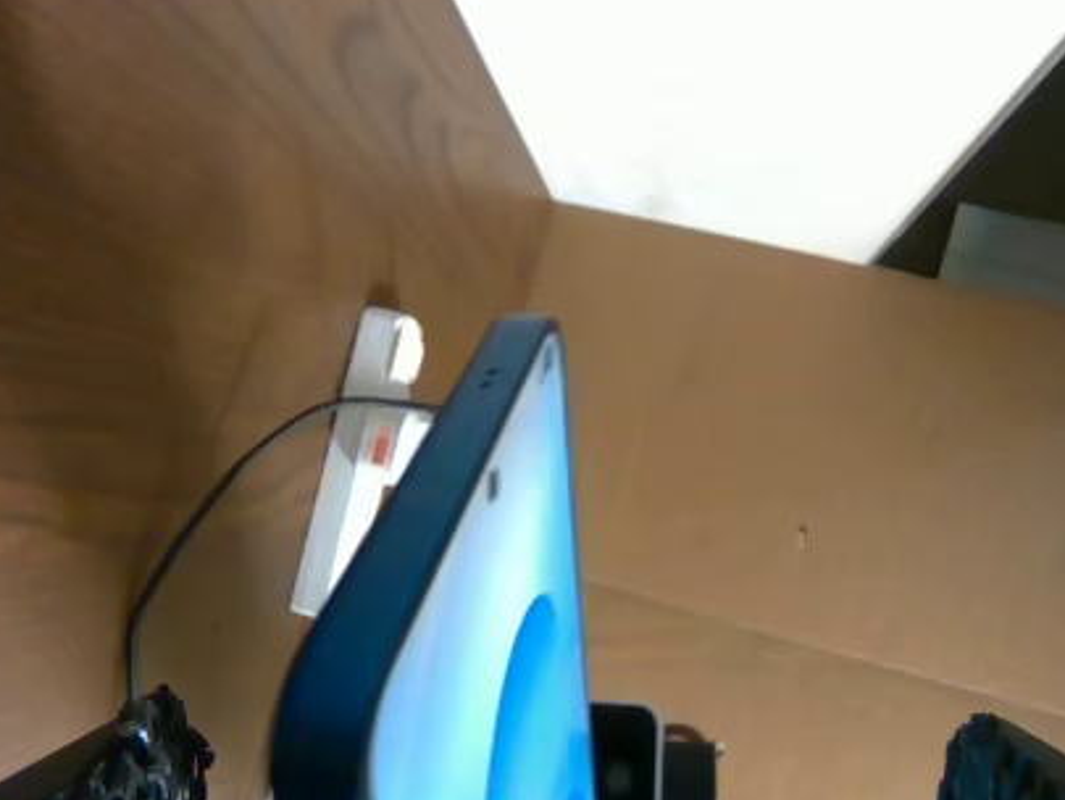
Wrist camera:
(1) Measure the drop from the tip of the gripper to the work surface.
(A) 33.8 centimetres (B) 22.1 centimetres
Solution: B
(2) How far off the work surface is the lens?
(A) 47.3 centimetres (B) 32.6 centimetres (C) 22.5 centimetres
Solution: C
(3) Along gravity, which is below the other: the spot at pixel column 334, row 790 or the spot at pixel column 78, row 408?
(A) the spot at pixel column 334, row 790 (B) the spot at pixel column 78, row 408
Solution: B
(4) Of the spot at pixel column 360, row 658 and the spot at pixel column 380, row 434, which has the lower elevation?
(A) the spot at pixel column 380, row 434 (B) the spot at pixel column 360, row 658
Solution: A
